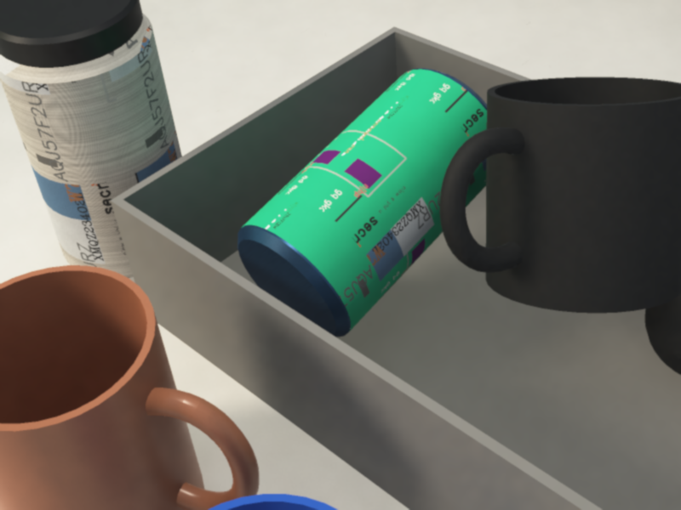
> Now find how far the can @ (x=364, y=202) is from the jar @ (x=87, y=113).
A: 29.0 cm
B: 127.5 cm
C: 60.9 cm
D: 13.9 cm
D
> Camera distance of the mug @ (x=116, y=433)?
A: 33.7 cm
B: 21.1 cm
A
> In the actual world, the mug @ (x=116, y=433) is how far from the spot at (x=207, y=93)?
A: 36.3 cm
B: 17.0 cm
A
> For this image, determine the depth of the can @ (x=364, y=202).
A: 29.1 cm
B: 41.3 cm
C: 20.5 cm
B
> Estimate the distance that separates the spot at (x=607, y=194) and the spot at (x=573, y=381).
A: 8.0 cm
B: 11.3 cm
C: 16.0 cm
B
> Tell me the distance from the camera to the spot at (x=207, y=93).
A: 34.7 cm
B: 65.7 cm
B
> What's the z-distance of the jar @ (x=87, y=113) from the camera?
A: 92.5 cm
B: 21.8 cm
C: 44.9 cm
D: 10.6 cm
C
> camera to the spot at (x=631, y=224) distance pls
A: 57.8 cm
B: 90.6 cm
C: 36.9 cm
C
